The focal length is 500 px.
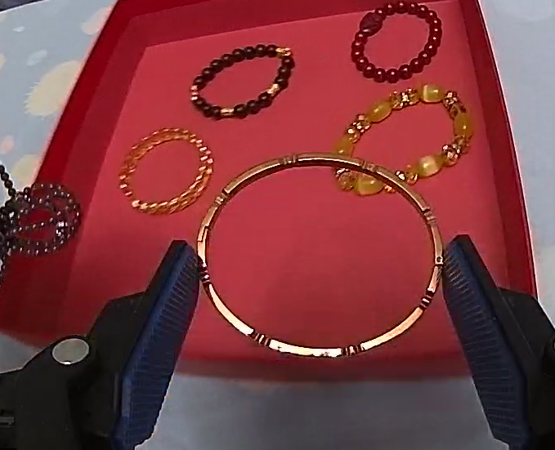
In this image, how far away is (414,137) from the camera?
25.4 centimetres

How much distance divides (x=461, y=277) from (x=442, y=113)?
171 mm

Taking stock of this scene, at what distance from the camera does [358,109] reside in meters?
0.275

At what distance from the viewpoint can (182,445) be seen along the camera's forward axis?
21.7cm

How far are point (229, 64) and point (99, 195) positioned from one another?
0.120m

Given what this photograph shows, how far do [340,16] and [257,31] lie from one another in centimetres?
5.8

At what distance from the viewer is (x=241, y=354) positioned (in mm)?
230

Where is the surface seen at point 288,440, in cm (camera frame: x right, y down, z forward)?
(0.3, 9.3, 20.5)

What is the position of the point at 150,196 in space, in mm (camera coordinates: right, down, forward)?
(-74, -15, 290)

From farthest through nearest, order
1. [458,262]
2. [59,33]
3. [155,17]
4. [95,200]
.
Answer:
[59,33]
[155,17]
[95,200]
[458,262]

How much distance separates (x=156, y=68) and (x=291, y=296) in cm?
20.4

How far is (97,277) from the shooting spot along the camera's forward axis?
274 mm

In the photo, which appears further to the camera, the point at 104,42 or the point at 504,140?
the point at 104,42

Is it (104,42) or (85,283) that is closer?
(85,283)

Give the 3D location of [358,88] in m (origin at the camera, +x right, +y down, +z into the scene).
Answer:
(0.047, -0.078, 0.282)

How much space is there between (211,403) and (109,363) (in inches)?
5.99

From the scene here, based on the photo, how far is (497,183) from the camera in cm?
22.1

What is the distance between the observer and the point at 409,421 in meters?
0.193

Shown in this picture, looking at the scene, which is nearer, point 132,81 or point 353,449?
point 353,449

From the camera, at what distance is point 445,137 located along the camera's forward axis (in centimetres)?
24.8

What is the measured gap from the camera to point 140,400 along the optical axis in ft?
0.268

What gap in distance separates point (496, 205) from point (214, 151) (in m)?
0.159

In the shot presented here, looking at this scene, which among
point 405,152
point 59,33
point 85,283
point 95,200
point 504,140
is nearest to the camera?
point 504,140
